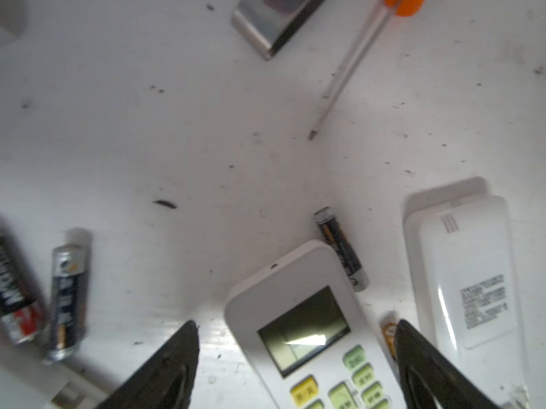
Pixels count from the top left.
Prompt: What lateral offset do the fingertips have to make up to be aligned with the orange-and-black battery at column 69, row 256? Use cm. Round it. Spell it out.
Response: Left nine centimetres.

Prompt: What's the camera depth reading for the orange-and-black battery at column 69, row 256? Use cm. Round it. Spell it out.
Response: Nine centimetres.

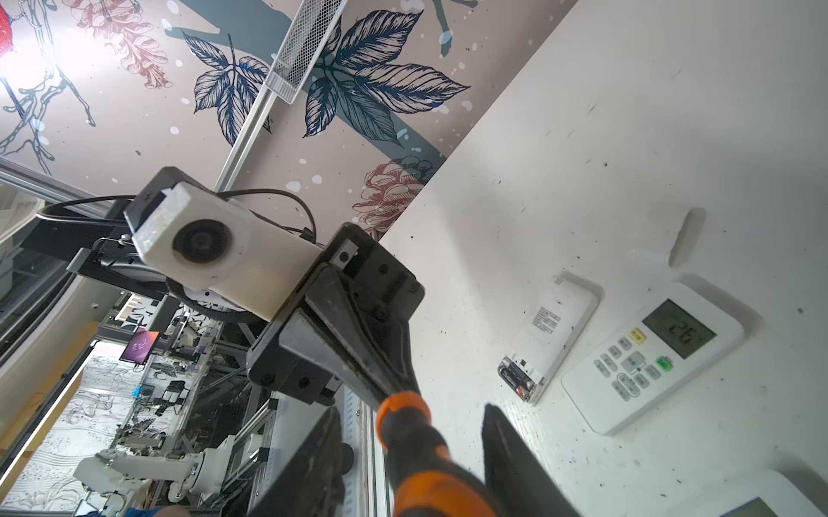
Prompt: What lateral offset do the fingertips have to make up to be aligned with the white remote control at column 679, row 332? Use cm. Round it. Spell it out.
Response: Right twenty-one centimetres.

Prompt: What's the camera depth reading for the white remote control at column 679, row 332? Use cm. Round it. Spell it out.
Response: Twenty-three centimetres.

